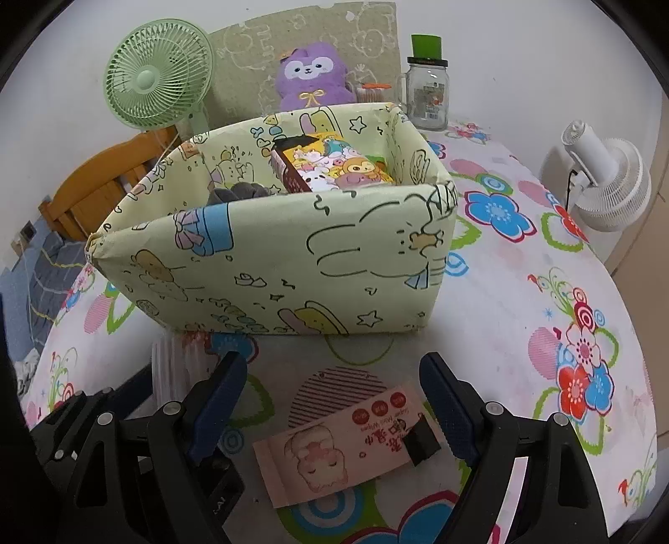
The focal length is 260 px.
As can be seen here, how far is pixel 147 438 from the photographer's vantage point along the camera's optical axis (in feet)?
0.174

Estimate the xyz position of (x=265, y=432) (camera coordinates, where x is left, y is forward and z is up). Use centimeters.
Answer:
(3.7, 12.4, -8.1)

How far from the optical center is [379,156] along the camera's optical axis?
0.193m

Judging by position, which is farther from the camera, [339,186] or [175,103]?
[175,103]

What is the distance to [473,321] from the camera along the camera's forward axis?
0.149 m

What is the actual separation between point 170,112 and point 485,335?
512mm

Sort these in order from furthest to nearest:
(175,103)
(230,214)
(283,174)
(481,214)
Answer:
1. (175,103)
2. (481,214)
3. (283,174)
4. (230,214)

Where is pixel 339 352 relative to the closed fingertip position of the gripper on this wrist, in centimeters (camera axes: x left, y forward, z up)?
(-0.3, 2.1, -0.2)

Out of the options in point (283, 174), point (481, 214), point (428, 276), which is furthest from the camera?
point (481, 214)

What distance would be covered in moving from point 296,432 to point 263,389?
1.47 inches

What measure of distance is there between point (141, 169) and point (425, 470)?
85.7 cm

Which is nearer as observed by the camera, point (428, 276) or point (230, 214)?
point (230, 214)

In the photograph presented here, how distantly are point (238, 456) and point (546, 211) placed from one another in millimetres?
364

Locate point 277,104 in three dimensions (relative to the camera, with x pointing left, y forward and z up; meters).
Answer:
(0.125, 0.469, 0.414)

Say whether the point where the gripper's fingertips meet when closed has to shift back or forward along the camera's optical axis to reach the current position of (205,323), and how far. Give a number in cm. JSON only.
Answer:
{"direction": "forward", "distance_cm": 2.1}

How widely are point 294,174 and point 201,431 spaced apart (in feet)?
0.415

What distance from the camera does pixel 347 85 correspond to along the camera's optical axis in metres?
0.374

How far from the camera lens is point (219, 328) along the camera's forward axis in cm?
15.5

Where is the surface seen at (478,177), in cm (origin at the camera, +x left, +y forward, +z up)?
(-17.9, 25.9, 13.4)

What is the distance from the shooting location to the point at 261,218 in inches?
3.28

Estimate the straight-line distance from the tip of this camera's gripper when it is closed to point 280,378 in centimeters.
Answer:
4.0

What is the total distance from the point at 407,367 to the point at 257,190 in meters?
0.136

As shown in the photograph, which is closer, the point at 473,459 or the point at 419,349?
the point at 473,459

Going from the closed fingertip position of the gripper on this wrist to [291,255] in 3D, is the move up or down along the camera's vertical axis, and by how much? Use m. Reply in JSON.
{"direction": "up", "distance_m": 0.048}

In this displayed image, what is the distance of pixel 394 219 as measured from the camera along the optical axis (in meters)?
0.082

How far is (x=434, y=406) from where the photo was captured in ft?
0.307

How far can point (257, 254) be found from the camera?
0.316ft
